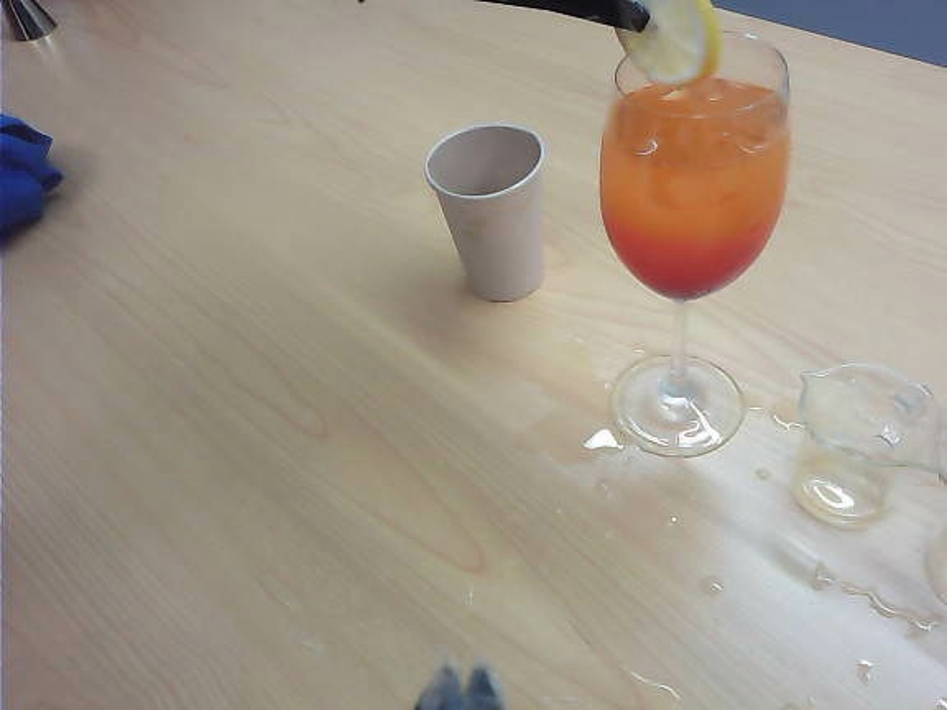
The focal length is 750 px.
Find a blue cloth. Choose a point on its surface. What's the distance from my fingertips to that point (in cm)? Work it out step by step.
Where the fingertips would meet: at (465, 683), depth ≈ 9.6 cm
Blue cloth: at (27, 176), depth ≈ 61.6 cm
Forward = object depth − fingertip depth = 61.6 − 9.6 = 52.0 cm
Right of the fingertips ≈ -40.9 cm
Down from the fingertips ≈ -21.4 cm
Total distance = √(forward² + right² + down²) = √(52.0² + (-40.9)² + (-21.4)²) = 69.5 cm
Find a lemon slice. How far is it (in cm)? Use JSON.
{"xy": [674, 50], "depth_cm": 29.6}
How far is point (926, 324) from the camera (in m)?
0.453
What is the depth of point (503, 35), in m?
0.755
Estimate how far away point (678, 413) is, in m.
0.427
